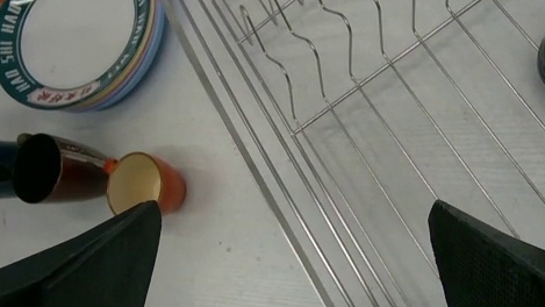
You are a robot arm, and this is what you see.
Compared with the right side of the image, does the left side show less or more of the rack seen at (361, 49)? -> Less.
Does the part of the rack seen at (361, 49) fall inside the right half of the frame? -> Yes.
